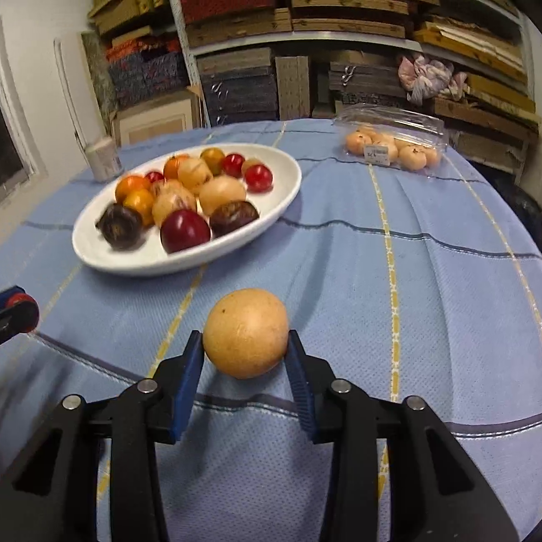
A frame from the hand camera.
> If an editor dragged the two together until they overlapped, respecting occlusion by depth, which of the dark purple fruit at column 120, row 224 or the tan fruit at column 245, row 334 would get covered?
The dark purple fruit
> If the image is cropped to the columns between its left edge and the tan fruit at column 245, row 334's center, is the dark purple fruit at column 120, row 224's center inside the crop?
Yes
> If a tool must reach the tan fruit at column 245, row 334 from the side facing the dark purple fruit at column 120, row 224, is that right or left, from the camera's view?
Left
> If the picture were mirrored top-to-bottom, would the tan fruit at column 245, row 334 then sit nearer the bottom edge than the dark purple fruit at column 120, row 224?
No
